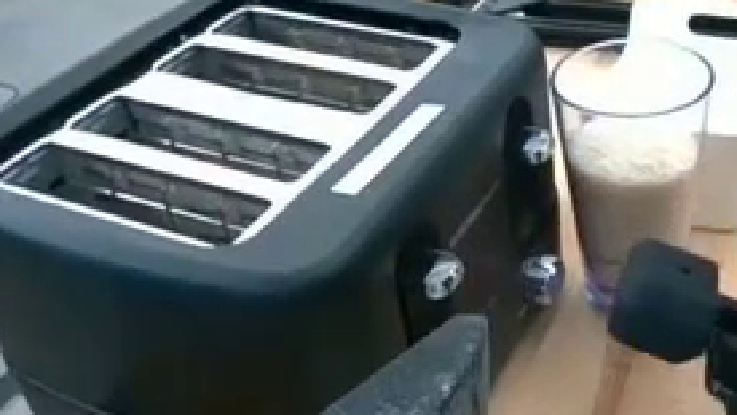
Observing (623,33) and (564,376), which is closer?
(564,376)

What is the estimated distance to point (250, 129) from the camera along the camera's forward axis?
1.374 feet

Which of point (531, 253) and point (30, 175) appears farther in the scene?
point (531, 253)

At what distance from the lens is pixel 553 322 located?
0.501 meters

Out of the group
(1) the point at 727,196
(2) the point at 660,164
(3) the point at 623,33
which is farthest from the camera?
(3) the point at 623,33

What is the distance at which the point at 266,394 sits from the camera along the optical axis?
344mm

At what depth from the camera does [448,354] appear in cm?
9.2

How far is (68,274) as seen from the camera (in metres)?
0.363

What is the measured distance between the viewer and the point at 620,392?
1.468ft

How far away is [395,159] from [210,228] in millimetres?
78

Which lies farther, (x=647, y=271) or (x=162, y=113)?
(x=162, y=113)

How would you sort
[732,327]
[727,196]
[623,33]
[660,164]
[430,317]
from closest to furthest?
[732,327] < [430,317] < [660,164] < [727,196] < [623,33]

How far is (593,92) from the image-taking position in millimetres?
471

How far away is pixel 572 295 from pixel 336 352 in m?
0.223

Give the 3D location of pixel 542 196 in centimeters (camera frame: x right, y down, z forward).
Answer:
(9.3, -0.6, 45.5)

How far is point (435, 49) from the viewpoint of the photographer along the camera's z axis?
1.511ft

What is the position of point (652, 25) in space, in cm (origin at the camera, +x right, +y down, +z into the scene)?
(21.9, -14.1, 64.3)

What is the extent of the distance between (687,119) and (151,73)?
27.2 cm

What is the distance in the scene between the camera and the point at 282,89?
46.1 cm

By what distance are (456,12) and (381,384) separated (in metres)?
0.407

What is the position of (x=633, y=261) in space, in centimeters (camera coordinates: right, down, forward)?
(10.6, 2.2, 33.6)

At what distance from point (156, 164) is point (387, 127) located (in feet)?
0.327

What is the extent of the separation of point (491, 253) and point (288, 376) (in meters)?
0.128
